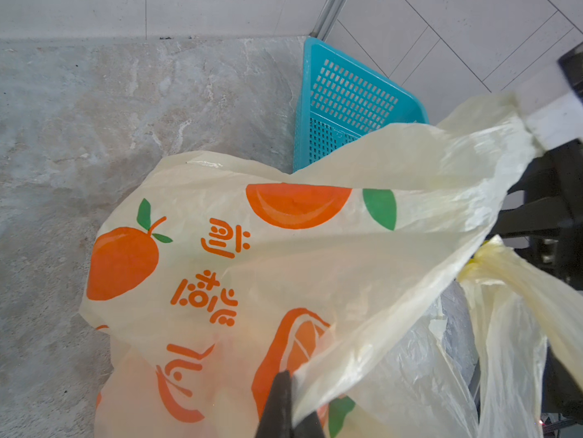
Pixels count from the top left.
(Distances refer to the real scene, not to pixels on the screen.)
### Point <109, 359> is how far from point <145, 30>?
47.7 cm

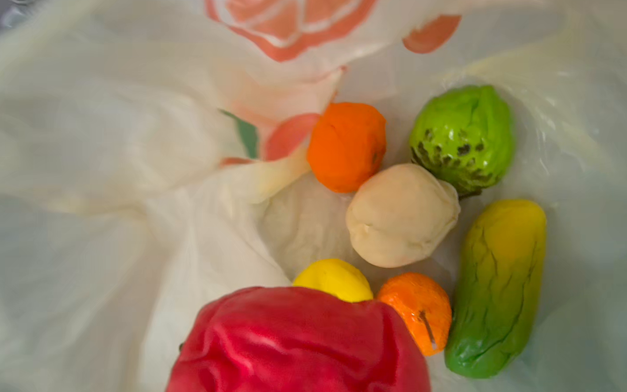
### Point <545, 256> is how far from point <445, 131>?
12.4 cm

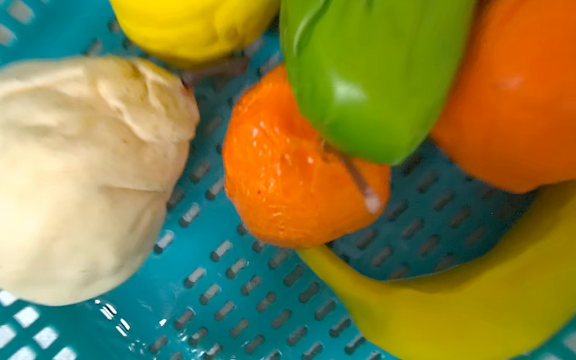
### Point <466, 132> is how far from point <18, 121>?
12.3 cm

